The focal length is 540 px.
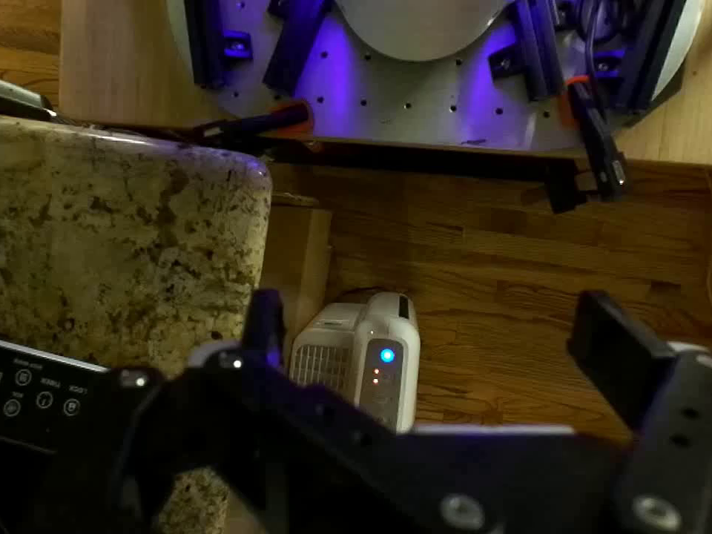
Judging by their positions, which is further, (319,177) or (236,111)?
(319,177)

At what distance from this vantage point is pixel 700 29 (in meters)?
0.446

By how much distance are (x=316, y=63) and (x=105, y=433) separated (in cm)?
41.3

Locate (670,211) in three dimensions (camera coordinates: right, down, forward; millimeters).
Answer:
(743, -133, 1335)

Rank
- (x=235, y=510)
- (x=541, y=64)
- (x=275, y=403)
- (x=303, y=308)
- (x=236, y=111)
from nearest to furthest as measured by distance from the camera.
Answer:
(x=275, y=403) < (x=541, y=64) < (x=236, y=111) < (x=235, y=510) < (x=303, y=308)

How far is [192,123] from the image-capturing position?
476mm

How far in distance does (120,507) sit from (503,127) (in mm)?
426

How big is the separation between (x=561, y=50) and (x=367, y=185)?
37.74 inches

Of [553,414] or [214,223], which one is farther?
[553,414]

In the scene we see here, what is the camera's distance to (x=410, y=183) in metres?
1.377

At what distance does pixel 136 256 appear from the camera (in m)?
0.465

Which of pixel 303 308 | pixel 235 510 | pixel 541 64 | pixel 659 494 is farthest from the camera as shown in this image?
pixel 303 308

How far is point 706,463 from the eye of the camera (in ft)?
0.272

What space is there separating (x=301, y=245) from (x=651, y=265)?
0.887m

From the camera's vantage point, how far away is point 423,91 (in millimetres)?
448

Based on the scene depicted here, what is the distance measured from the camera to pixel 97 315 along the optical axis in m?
0.472

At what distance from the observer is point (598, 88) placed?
1.437 ft

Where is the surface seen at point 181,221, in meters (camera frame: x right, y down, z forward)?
(-0.150, -0.039, 0.460)

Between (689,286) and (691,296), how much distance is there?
0.079 feet

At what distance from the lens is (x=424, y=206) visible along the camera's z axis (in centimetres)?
137.9

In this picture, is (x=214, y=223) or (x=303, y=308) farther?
(x=303, y=308)

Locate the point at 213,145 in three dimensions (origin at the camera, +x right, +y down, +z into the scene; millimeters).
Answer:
(-129, -110, 485)

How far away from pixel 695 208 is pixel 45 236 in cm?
138.1
